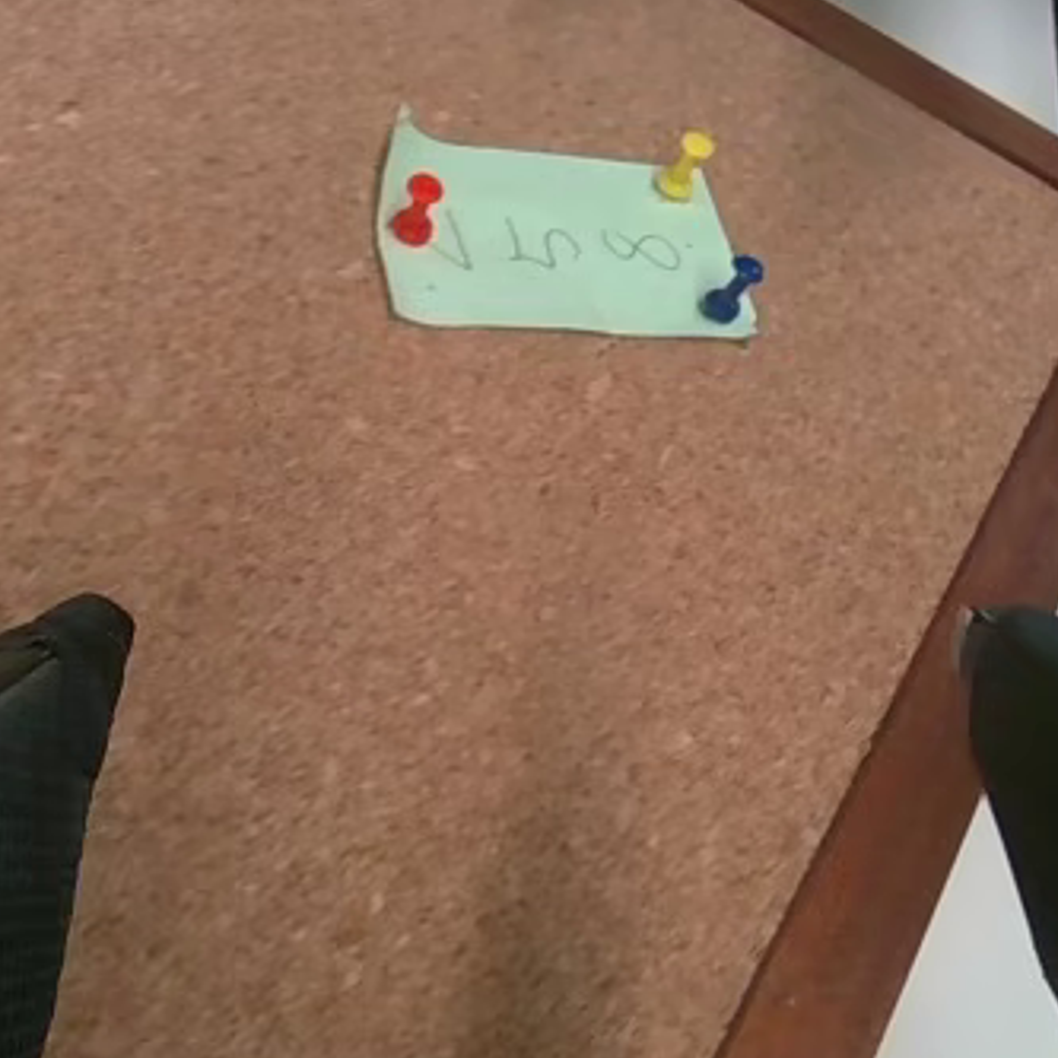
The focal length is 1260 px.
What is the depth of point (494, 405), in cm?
21.5
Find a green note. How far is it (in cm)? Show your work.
Pixel: (548, 239)
Edge pixels: (381, 210), (722, 284)
Span in the image = sqrt((722 - 381)**2 + (284 - 210)**2) = 349 px
Actual span ~ 6.8 cm
Depth = focal length * actual span / span in the image = 1260 * 6.8 / 349 = 24.6 cm
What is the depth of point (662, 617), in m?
0.198
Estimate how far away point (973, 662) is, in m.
0.106
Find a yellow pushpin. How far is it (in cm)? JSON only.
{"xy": [675, 182], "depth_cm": 25.5}
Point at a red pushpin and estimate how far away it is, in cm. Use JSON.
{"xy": [414, 223], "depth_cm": 23.2}
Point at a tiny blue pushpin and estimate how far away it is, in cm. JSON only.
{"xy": [725, 303], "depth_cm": 23.6}
